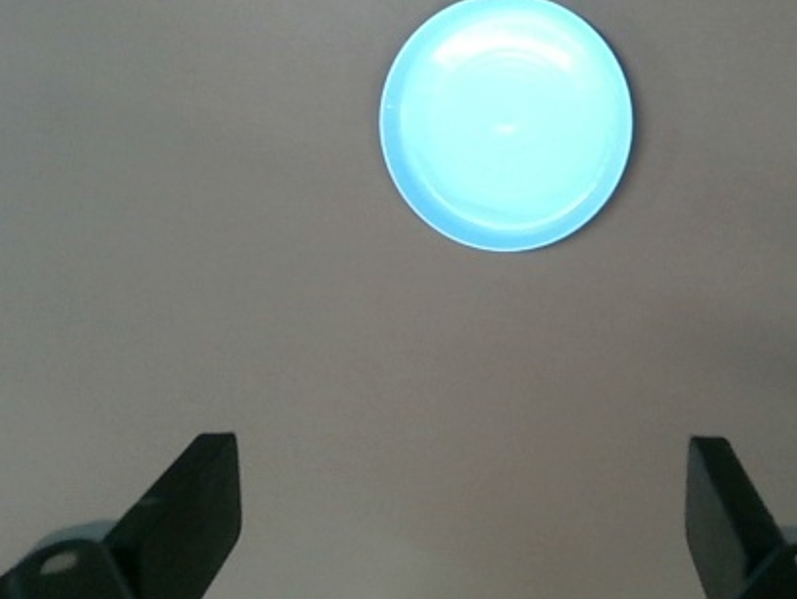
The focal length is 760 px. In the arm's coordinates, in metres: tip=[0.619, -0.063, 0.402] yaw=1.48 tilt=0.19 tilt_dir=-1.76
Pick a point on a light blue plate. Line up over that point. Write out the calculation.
Light blue plate: pixel (507, 99)
Going straight down, the gripper lands at: (603, 237)
Gap right in the image ≈ -0.068 m
Gap up in the image ≈ 0.102 m
Image right, in the arm's axes = (cos(yaw), sin(yaw)) = (cos(1.48), sin(1.48)) = (0.091, 0.996)
Image up, in the arm's axes = (-sin(yaw), cos(yaw)) = (-0.996, 0.091)
Move = gap right * image right + gap up * image up = -0.068 * (0.091, 0.996) + 0.102 * (-0.996, 0.091) = (-0.108, -0.058) m
Goal = tip + move = (0.619, -0.063) + (-0.108, -0.058) = (0.511, -0.121) m
Length of the move = sqrt((-0.108)^2 + (-0.058)^2) = 0.123 m
Lined up before moving (within 0.02 m)? 0.123 >= 0.02, so no
